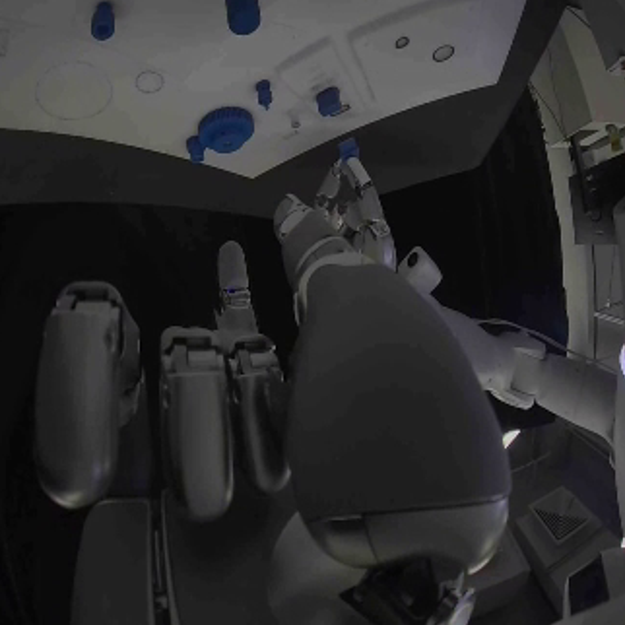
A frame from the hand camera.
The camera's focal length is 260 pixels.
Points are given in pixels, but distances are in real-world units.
Determine the distance from the spot at pixel (117, 103) to the spot at pixel (474, 84). Answer in a sentence.
The distance from the spot at pixel (117, 103) to the spot at pixel (474, 84) is 38.5 centimetres.
Relative to the camera, is the spot at pixel (474, 84) nearer than the spot at pixel (123, 193)? Answer yes or no.
yes
Estimate the distance between the camera and the spot at pixel (74, 181). Answer in a sentence.
The depth of the spot at pixel (74, 181) is 22.2 centimetres.
Pick the nearer of the spot at pixel (235, 154) and the spot at pixel (241, 113). Answer in a sentence.
When the spot at pixel (235, 154) and the spot at pixel (241, 113) are compared by distance to the camera, the closer is the spot at pixel (241, 113).
The spot at pixel (235, 154) and the spot at pixel (123, 193): distance? Answer in a sentence.
Going straight from the spot at pixel (235, 154) to the spot at pixel (123, 193) covers 17.9 centimetres.
How distant is the spot at pixel (251, 74) from the spot at pixel (74, 181)? Answer in a sentence.
In the real scene, the spot at pixel (74, 181) and the spot at pixel (251, 74) are separated by 24.5 centimetres, point to point.
Can you tell how far the spot at pixel (251, 74) is from the camera? Answer in a sentence.
The camera sees the spot at pixel (251, 74) at a depth of 18.7 centimetres.
Give me the depth of the spot at pixel (117, 103). Answer in a sentence.
From the lens, the spot at pixel (117, 103) is about 15.4 centimetres away.
